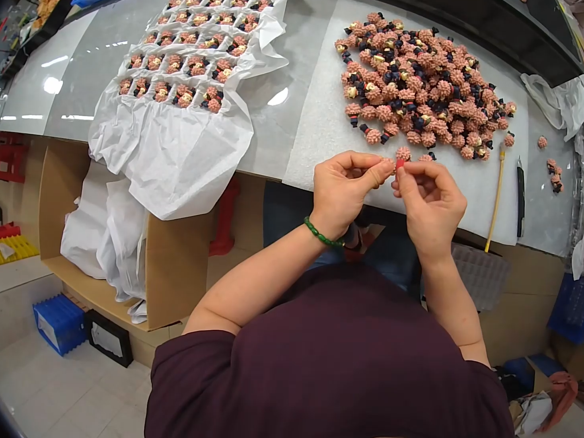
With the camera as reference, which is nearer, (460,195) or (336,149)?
(460,195)

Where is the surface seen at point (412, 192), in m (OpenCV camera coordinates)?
(0.121, -0.026, 0.224)

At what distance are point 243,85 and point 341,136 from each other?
14.6 cm

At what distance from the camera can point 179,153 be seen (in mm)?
273

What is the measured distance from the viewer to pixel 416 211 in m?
0.22

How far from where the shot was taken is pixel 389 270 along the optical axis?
478mm

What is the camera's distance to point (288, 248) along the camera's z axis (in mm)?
265

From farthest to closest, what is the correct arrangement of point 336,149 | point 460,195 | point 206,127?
point 336,149 > point 206,127 > point 460,195

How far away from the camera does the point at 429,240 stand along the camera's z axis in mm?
215

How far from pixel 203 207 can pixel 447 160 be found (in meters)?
0.33

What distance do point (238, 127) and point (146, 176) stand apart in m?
0.14

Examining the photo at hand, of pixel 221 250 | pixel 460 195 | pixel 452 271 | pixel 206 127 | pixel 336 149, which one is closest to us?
pixel 460 195

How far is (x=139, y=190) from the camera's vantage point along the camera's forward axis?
263mm

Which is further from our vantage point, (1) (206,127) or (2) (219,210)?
(2) (219,210)

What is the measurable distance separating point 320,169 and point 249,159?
0.11 metres

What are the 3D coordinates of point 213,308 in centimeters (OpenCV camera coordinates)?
(-10.0, 11.1, 28.3)

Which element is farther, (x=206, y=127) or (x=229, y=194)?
(x=229, y=194)

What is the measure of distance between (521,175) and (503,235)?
0.360 ft

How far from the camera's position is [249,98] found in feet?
0.98

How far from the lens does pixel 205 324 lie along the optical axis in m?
0.27

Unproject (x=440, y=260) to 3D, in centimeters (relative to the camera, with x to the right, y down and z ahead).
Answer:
(15.8, 4.7, 22.4)

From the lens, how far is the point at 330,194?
0.808 feet

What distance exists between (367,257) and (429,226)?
0.33 metres
